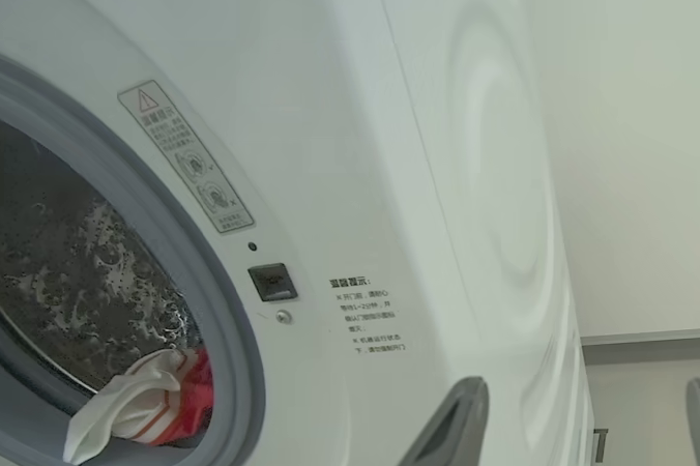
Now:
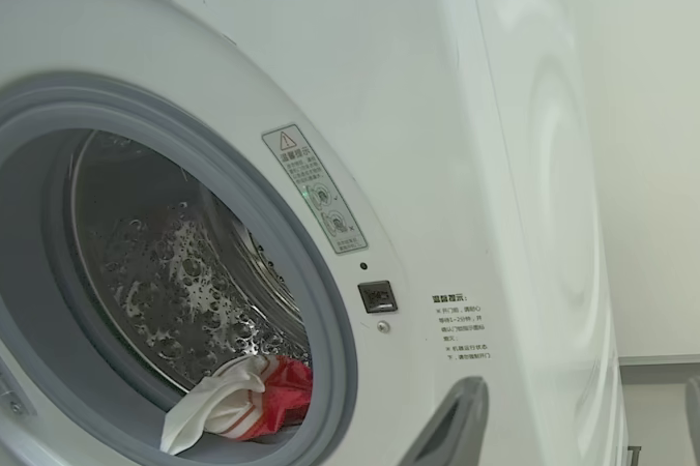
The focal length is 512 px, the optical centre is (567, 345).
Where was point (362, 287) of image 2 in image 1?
[254, 271]
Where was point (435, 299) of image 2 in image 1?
[333, 284]
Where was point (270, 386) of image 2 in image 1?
[188, 384]
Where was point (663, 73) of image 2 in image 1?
[619, 32]
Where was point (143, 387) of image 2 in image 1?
[45, 390]
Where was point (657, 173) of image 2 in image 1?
[616, 142]
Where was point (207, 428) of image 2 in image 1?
[115, 433]
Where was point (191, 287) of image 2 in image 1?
[108, 276]
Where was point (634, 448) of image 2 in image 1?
[600, 431]
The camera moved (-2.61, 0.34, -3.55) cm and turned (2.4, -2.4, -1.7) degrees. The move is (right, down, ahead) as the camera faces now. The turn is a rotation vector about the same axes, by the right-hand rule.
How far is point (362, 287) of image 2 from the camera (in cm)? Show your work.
In image 1: (254, 271)
Lens distortion: small
Without the rotation = (254, 271) rotated by (-2.4, 2.4, 1.7) degrees = (286, 286)
Disparity in x = 286 - 362 = -76 px
Pixels from centre = 286 - 567 = -281 px
Depth = (focal length * move right - pixels from centre * move ahead) / disparity = (512 * (-2.61) - (-281) * (-3.55)) / (-76) = (-1336.32 - 997.55) / (-76) = -2333.87 / (-76) = 30.7 cm
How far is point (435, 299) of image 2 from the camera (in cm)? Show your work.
In image 1: (333, 284)
Lens distortion: small
Without the rotation = (333, 284) rotated by (-2.4, 2.4, 1.7) degrees = (361, 300)
Disparity in x = 361 - 435 = -74 px
Pixels from centre = 361 - 567 = -206 px
Depth = (focal length * move right - pixels from centre * move ahead) / disparity = (512 * (-2.61) - (-206) * (-3.55)) / (-74) = (-1336.32 - 731.3) / (-74) = -2067.62 / (-74) = 27.9 cm
